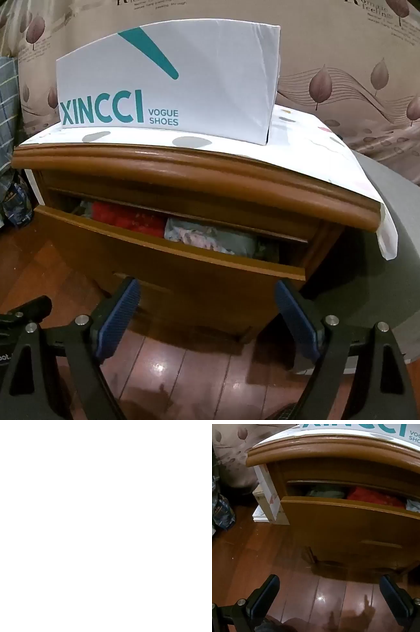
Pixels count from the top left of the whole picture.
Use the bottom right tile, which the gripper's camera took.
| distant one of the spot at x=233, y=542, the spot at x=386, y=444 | The spot at x=233, y=542. |
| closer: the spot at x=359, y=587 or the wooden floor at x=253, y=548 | The spot at x=359, y=587. |
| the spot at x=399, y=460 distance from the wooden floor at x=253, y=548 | 70.3 cm. |
